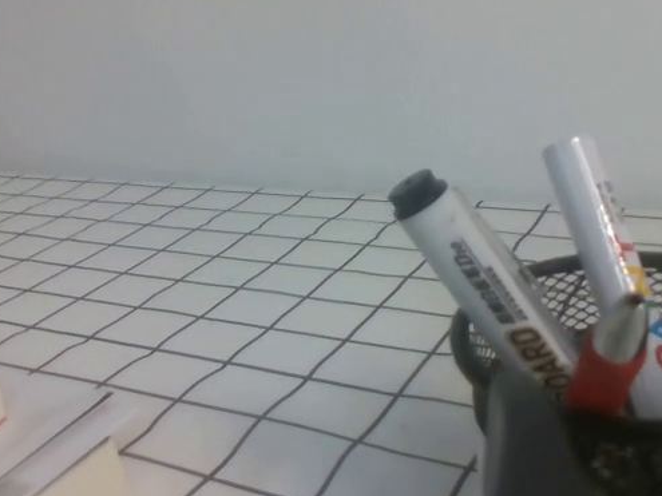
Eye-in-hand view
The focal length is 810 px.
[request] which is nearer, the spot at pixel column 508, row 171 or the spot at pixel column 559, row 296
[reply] the spot at pixel column 559, row 296
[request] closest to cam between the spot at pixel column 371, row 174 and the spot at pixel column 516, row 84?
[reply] the spot at pixel column 516, row 84
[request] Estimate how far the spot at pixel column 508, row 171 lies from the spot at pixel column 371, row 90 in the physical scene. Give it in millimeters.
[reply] 123 millimetres
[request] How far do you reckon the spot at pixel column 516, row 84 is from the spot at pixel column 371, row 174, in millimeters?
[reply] 141 millimetres
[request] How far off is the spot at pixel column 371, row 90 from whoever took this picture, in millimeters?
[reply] 623 millimetres
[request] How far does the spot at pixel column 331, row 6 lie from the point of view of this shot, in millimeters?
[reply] 611 millimetres
